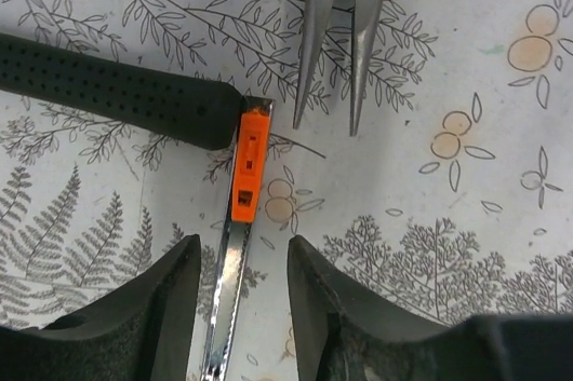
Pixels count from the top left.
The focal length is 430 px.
If a tool must reach the pliers at (365, 29) from the side facing the orange slider at (248, 169), is that left or right, from the camera's view?
[A] right
[B] left
B
If this photo were flipped vertically, which side would the black-handled hammer at (80, 87) be on, left or right?
[A] right
[B] left
B
If the black-handled hammer at (80, 87) were packed so it is in the same image column as the orange slider at (248, 169), would that mean pushing it left?
[A] yes
[B] no
B
